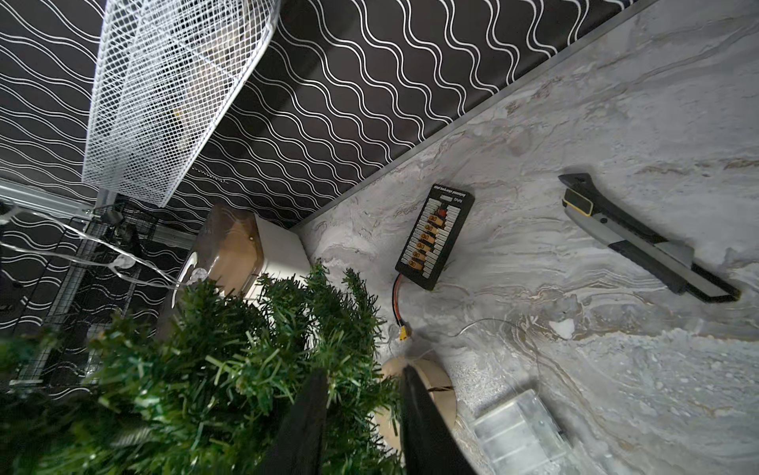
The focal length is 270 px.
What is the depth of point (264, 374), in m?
0.154
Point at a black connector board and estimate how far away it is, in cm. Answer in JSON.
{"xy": [436, 234], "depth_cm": 39.5}
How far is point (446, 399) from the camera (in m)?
0.315
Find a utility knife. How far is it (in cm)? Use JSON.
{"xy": [640, 238], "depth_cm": 24.2}
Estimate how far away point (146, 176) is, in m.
0.412
